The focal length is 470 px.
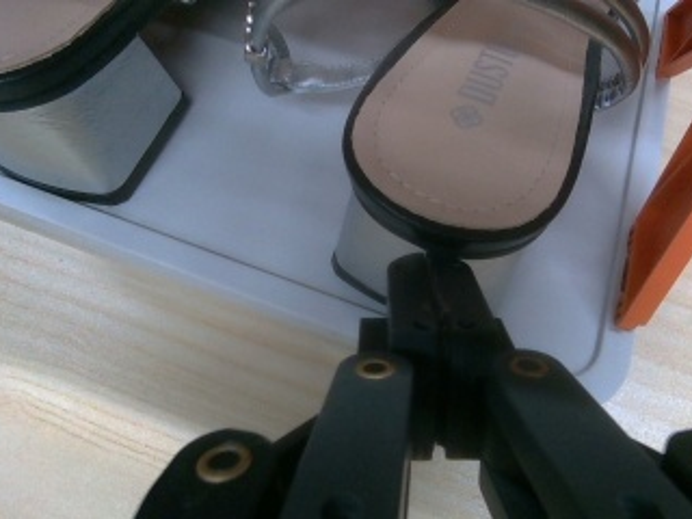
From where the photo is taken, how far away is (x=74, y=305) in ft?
0.512

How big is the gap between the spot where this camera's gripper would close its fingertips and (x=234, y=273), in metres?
0.062

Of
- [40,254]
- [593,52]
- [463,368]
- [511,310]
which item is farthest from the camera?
[40,254]

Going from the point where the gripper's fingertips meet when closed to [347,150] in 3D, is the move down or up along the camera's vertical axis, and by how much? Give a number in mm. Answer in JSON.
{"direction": "up", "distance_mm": 26}

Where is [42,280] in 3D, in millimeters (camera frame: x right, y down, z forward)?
(-98, 7, 160)

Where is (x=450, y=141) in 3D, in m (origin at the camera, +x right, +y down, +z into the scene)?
(0.019, -0.022, 0.085)

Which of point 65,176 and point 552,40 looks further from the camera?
point 65,176

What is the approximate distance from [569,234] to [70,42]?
15.2cm

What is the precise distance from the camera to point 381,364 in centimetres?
7.4

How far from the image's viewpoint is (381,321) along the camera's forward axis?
92mm

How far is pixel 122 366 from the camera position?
148 millimetres

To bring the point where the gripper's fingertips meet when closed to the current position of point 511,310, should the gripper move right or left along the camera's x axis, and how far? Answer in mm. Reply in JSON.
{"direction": "right", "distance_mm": 33}

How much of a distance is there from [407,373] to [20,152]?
136 millimetres

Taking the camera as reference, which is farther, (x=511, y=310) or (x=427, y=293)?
(x=511, y=310)

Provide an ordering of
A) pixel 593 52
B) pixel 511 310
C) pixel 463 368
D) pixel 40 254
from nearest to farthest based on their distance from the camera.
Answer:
pixel 463 368, pixel 593 52, pixel 511 310, pixel 40 254

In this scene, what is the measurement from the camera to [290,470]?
6.2 centimetres

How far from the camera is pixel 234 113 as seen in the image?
6.80 inches

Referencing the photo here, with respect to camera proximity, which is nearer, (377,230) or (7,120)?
(377,230)

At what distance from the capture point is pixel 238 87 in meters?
0.178

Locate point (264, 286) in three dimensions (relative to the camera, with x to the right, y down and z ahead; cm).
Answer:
(-2.4, 0.8, 14.4)

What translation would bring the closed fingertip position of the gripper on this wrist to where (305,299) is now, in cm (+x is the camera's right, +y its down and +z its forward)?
(-2.9, 0.5, 3.1)

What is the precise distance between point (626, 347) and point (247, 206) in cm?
12.5

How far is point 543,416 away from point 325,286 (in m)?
0.091

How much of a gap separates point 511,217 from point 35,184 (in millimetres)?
151

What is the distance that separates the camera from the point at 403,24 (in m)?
0.193

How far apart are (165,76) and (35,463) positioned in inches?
4.83

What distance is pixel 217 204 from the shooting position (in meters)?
0.157
